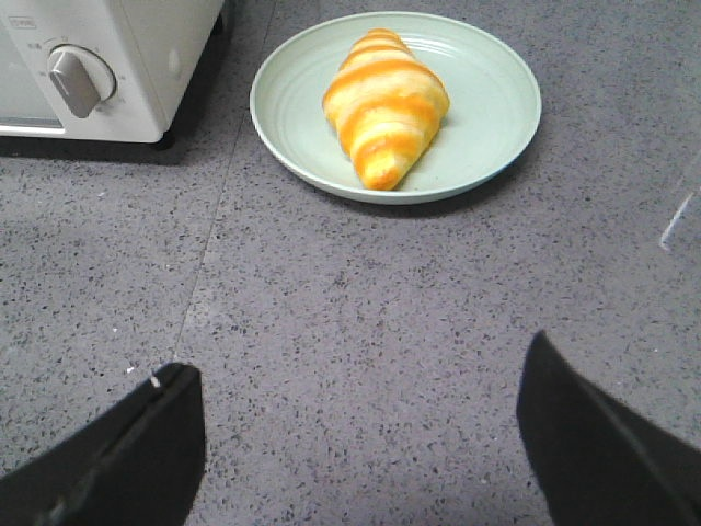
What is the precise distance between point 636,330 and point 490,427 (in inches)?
3.93

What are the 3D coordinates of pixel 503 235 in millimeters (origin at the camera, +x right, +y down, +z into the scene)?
(95, -9, 330)

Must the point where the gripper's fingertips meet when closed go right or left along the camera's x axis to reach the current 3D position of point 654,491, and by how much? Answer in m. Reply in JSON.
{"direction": "right", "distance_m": 0.035}

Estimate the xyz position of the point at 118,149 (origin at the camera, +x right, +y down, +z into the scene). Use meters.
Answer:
(-0.161, -0.071, 0.384)

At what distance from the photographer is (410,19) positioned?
0.429 m

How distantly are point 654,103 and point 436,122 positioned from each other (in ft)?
0.572

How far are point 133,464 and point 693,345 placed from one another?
292 millimetres

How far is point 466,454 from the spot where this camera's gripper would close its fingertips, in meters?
0.160

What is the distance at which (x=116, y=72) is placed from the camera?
0.993 ft

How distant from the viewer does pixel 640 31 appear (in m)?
0.458

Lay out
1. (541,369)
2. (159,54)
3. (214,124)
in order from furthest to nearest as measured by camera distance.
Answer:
(214,124) > (159,54) > (541,369)

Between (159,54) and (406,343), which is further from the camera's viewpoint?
(159,54)

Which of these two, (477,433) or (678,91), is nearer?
(477,433)

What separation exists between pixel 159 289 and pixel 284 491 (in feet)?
0.443

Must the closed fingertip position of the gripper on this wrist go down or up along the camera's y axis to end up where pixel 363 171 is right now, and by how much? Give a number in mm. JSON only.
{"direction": "up", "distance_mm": 81}

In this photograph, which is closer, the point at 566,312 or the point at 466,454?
the point at 466,454

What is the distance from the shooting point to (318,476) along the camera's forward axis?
0.817ft

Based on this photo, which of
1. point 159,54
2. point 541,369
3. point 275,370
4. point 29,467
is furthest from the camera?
point 159,54

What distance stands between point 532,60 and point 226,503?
386mm

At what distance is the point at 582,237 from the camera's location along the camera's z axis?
12.89 inches

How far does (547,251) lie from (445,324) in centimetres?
8.2

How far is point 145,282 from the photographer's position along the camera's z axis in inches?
12.43

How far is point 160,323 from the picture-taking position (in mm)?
299

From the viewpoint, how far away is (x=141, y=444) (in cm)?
8.7

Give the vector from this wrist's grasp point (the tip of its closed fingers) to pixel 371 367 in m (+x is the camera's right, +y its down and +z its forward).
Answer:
(0.010, 0.029, 0.164)

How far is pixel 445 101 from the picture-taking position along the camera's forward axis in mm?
359

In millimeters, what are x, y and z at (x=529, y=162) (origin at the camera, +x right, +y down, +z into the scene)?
(123, -59, 367)
